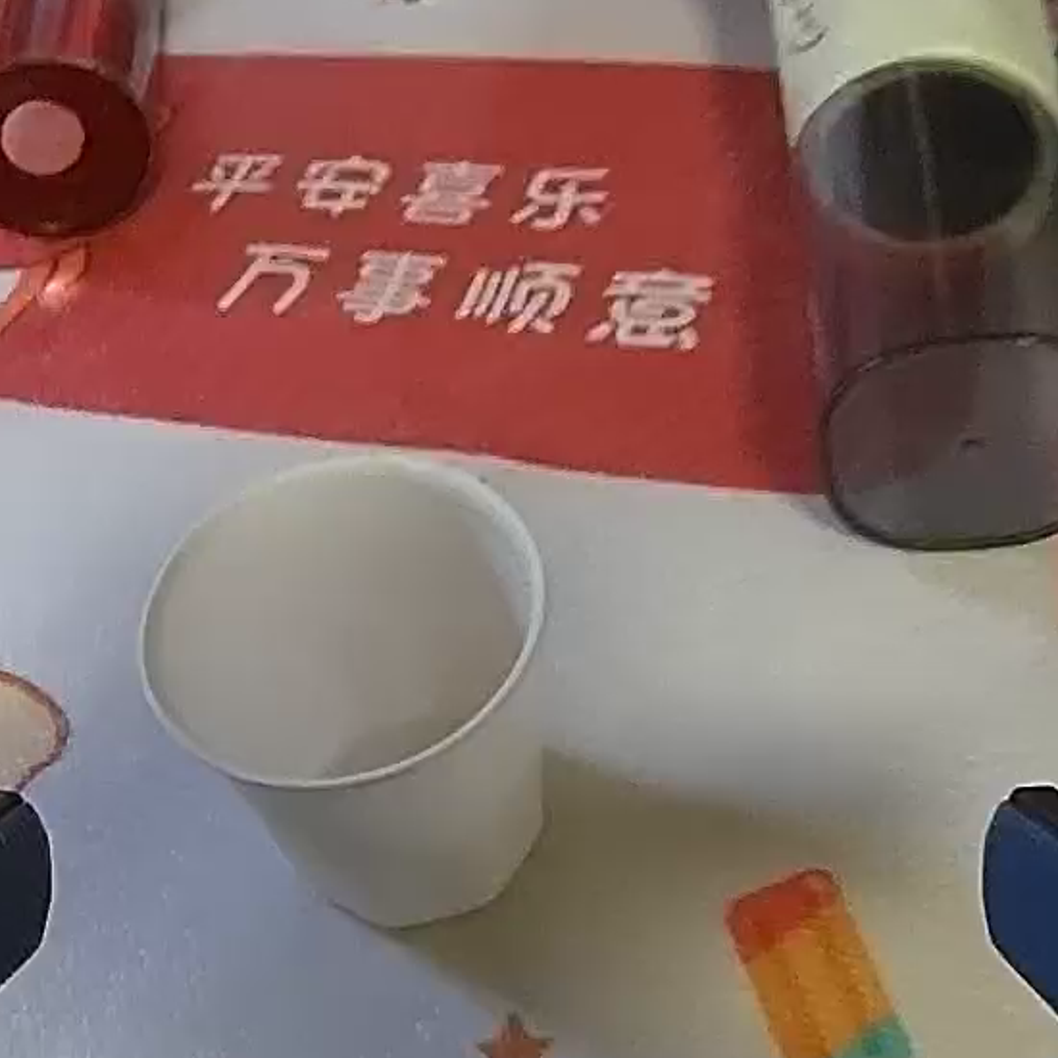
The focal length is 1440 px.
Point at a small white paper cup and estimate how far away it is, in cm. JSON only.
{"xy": [345, 631], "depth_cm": 24.7}
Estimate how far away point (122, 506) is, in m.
0.339
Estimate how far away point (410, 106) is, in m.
0.448
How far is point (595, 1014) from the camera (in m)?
0.234
